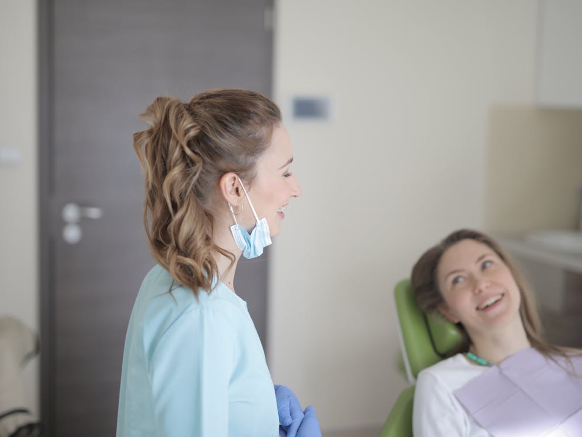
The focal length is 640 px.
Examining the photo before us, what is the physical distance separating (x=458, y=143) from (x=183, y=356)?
2190 millimetres

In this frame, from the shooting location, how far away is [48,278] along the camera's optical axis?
2.57 m

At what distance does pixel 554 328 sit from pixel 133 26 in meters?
2.10

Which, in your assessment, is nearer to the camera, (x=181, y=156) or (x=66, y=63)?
(x=181, y=156)

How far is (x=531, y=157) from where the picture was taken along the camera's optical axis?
3016 mm

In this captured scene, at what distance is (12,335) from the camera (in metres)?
1.94

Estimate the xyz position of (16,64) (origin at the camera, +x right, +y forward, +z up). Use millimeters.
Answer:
(-1029, 2437, 576)

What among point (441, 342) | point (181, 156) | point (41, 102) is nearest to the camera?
point (181, 156)

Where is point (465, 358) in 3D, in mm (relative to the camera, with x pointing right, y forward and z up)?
(457, 1677, -365)

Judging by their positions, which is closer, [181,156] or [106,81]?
[181,156]

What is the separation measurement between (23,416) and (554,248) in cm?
209

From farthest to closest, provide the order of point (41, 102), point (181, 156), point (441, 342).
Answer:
point (41, 102), point (441, 342), point (181, 156)

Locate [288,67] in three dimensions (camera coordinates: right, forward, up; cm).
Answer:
(-1, 266, 62)

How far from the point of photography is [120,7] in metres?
2.52

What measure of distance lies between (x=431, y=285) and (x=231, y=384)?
35.1 inches

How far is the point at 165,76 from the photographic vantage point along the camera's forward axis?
2581mm

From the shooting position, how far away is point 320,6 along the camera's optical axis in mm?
2658

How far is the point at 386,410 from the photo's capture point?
9.65 feet

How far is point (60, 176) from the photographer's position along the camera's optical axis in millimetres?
2529

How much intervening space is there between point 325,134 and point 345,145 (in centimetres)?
10

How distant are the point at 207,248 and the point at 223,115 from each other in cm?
23

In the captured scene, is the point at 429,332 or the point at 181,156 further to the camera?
the point at 429,332

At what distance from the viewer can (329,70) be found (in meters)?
2.70
